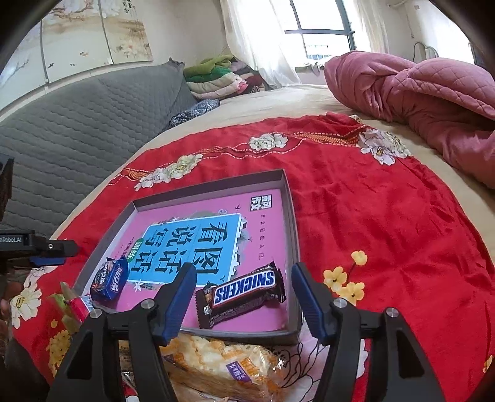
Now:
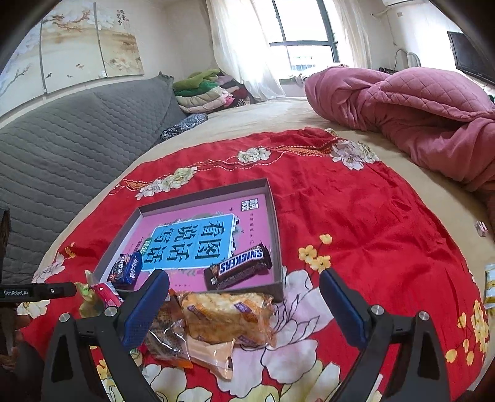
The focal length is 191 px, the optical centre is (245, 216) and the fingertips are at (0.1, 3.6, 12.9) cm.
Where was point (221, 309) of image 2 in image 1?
[208, 369]
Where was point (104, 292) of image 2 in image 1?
[78, 309]
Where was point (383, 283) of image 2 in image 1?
[425, 320]
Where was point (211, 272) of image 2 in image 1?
[205, 298]
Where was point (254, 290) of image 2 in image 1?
[258, 341]
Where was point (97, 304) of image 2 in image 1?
[75, 320]
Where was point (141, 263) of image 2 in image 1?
[127, 271]
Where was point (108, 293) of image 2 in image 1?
[82, 312]
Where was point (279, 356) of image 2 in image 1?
out of view
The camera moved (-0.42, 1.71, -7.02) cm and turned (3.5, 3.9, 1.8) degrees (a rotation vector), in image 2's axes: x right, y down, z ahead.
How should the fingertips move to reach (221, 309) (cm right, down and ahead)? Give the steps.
Match in image 1: (208, 369)
Lens distortion: too large to triangulate
Depth ~ 14.8 cm
Right of the camera ~ -2.0 cm
Down from the camera ~ 7.9 cm
From the fingertips = (right, down, depth) - fingertips = (-2.0, 7.9, 14.8) - (0.1, 3.6, 12.9) = (-2.1, 4.3, 1.9) cm
Is that point where the fingertips would close? no
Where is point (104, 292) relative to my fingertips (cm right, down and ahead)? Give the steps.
Match in image 1: (78, 309)
Lens distortion: too large to triangulate
Depth ~ 17.6 cm
Right of the camera ~ -17.7 cm
Down from the camera ~ 9.5 cm
From the fingertips = (right, down, depth) - fingertips = (-17.7, 9.5, 17.6) - (0.1, 3.6, 12.9) = (-17.8, 5.9, 4.7) cm
Is that point where the fingertips would close? no
